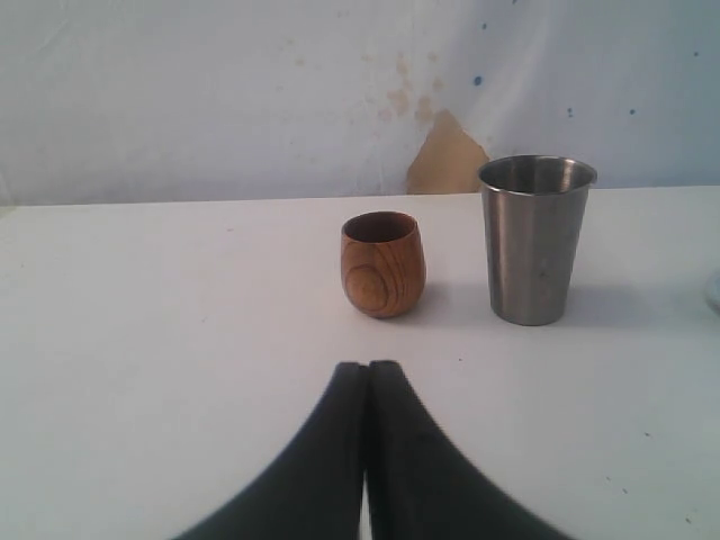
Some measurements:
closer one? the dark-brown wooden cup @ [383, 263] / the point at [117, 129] dark-brown wooden cup @ [383, 263]
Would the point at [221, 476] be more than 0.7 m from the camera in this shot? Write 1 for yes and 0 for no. 0
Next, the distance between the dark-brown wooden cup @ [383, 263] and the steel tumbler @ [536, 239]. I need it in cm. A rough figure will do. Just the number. 12
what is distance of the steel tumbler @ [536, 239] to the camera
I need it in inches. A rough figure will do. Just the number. 16
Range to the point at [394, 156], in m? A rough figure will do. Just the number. 0.77
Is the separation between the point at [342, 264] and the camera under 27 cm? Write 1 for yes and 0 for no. 0
